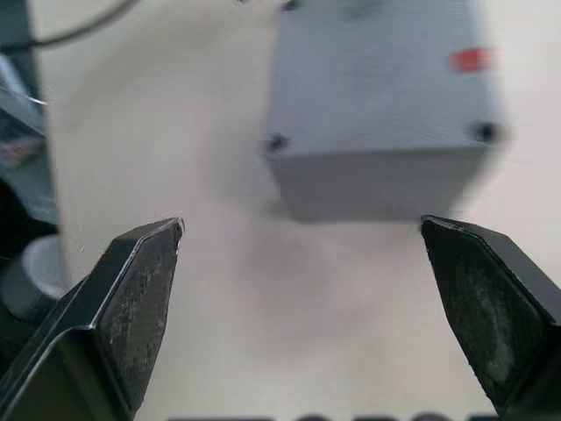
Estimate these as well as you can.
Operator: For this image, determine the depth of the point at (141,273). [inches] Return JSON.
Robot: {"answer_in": 2.8}
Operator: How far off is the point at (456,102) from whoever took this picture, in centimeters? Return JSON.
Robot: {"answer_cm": 10.2}
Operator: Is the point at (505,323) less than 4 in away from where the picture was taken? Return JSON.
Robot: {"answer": true}
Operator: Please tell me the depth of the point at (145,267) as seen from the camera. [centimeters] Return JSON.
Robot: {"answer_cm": 7.2}
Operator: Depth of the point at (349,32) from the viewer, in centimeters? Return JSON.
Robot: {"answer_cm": 12.2}
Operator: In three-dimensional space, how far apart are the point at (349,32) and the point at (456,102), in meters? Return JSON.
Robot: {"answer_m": 0.047}
